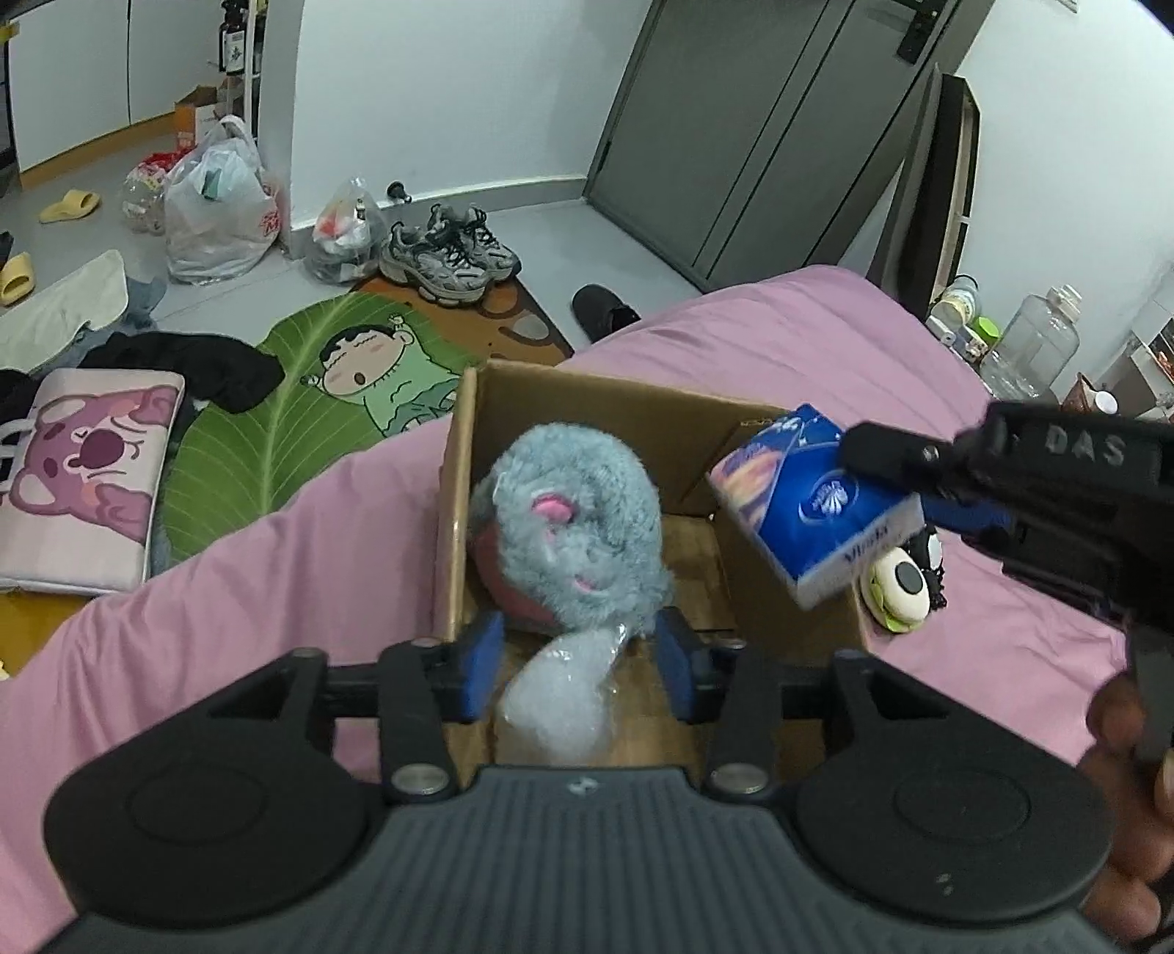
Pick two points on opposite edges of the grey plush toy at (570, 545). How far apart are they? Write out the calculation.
Actual size ~ 8.0 cm
Edge pixels: (570, 630), (572, 425)
Apparent size = sqrt((572 - 570)**2 + (630 - 425)**2) = 205 px
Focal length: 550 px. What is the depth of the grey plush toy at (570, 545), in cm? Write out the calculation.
Distance = focal length * actual size / apparent size = 550 * 8.0 / 205 = 21.5 cm
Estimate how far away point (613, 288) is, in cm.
126.9
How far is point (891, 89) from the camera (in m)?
0.783
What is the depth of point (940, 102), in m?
0.510
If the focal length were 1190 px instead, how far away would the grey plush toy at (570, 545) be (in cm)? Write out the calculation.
Distance = focal length * actual size / apparent size = 1190 * 8.0 / 205 = 46.4 cm
